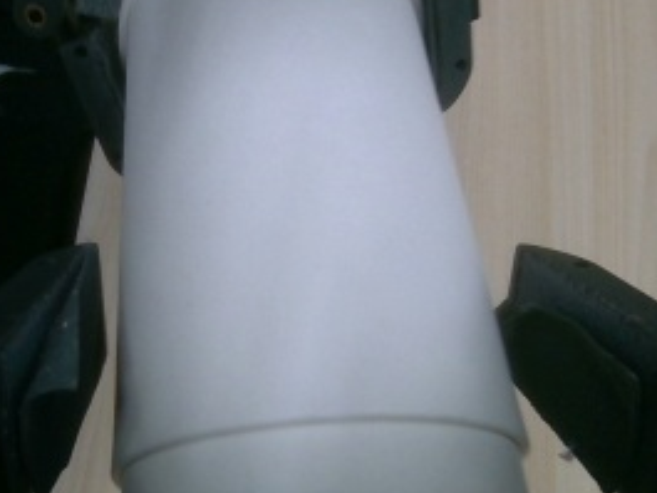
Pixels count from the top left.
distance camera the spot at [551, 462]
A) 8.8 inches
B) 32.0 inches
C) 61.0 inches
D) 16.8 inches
A
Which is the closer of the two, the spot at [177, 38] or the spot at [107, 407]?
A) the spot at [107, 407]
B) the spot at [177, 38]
B
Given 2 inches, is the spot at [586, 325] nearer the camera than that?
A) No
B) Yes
A
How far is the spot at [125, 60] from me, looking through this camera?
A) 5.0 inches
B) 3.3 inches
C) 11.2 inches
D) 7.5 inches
A
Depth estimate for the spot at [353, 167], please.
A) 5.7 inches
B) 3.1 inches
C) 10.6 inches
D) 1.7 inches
B
